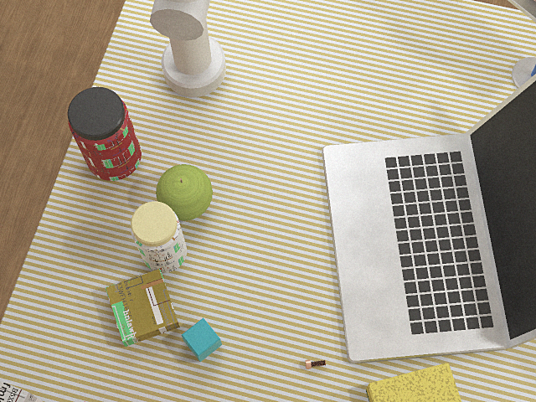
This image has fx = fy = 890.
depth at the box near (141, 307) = 1.196 meters
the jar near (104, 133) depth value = 1.165 meters
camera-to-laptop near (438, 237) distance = 1.243 meters
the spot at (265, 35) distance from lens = 1.387 meters
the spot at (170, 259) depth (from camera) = 1.193 meters
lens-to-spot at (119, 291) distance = 1.205 meters
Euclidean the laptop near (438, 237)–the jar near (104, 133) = 0.482 meters
